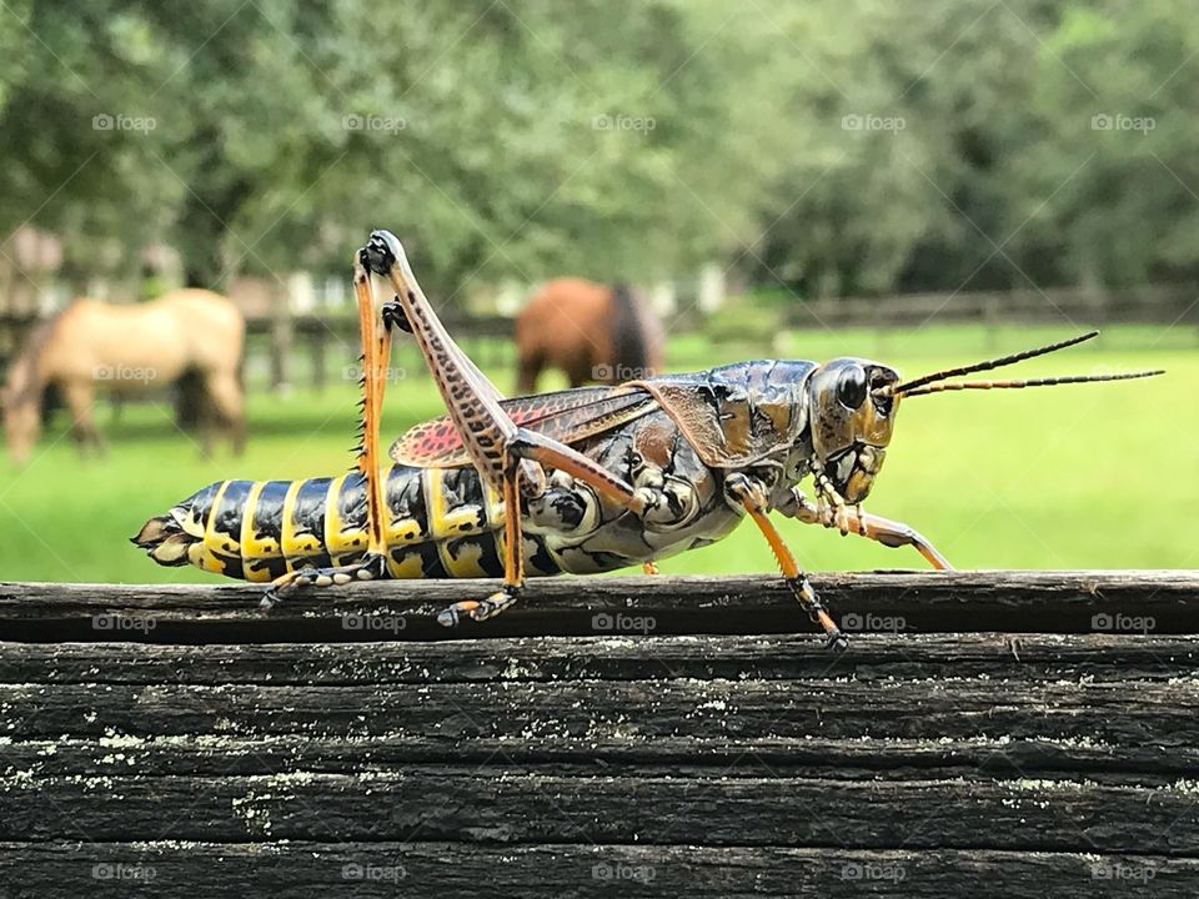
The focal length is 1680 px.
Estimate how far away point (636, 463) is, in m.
0.15
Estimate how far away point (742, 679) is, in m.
0.11
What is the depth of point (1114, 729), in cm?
10.8
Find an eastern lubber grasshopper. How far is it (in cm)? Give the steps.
Pixel: (568, 471)
Edge pixels: (134, 538), (1153, 373)
Size in the image = sqrt((1153 - 134)**2 + (538 - 373)**2) = 1032 px
Physical size ~ 8.7 cm
Distance from the camera = focal length * physical size / size in the image = 1680 * 8.7 / 1032 = 14.2 cm
